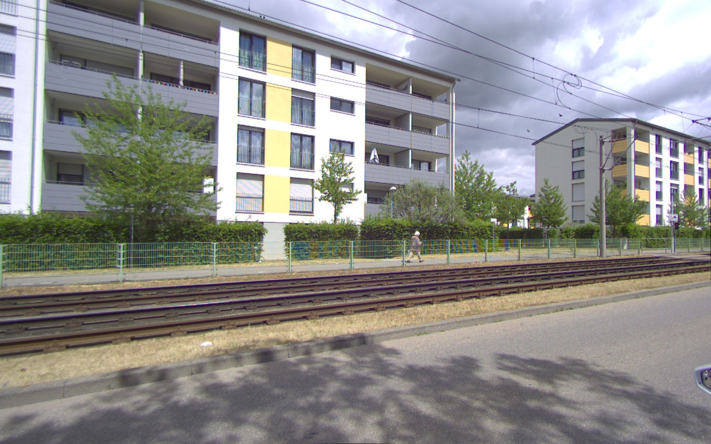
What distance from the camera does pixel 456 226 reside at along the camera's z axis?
2414 centimetres

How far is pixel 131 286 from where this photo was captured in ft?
33.0

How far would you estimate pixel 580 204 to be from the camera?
46.1m

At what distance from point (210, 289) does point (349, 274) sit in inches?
193

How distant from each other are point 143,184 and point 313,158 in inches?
422

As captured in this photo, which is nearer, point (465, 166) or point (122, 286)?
point (122, 286)

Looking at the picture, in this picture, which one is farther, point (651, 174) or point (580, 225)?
point (651, 174)

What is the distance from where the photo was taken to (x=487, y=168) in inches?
1343

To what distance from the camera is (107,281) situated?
10200 millimetres

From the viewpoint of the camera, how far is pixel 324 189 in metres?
24.0

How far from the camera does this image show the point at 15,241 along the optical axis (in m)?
13.1

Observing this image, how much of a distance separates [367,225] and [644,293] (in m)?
16.4

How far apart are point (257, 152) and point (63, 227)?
34.7 ft

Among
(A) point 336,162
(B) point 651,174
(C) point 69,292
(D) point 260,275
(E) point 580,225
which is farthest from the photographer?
(B) point 651,174

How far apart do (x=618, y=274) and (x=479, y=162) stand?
23.0m

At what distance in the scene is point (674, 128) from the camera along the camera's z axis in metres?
45.9

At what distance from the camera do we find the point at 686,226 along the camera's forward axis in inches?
1601

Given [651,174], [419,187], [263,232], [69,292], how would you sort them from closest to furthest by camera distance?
1. [69,292]
2. [263,232]
3. [419,187]
4. [651,174]

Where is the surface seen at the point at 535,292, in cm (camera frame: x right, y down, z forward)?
(426, 156, 876)

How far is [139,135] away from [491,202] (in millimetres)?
27586

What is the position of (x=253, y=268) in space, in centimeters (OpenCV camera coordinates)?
(-382, 154, 1327)

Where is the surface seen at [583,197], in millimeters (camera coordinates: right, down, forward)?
(28145, -3226, 45538)

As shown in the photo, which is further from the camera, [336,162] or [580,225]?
[580,225]
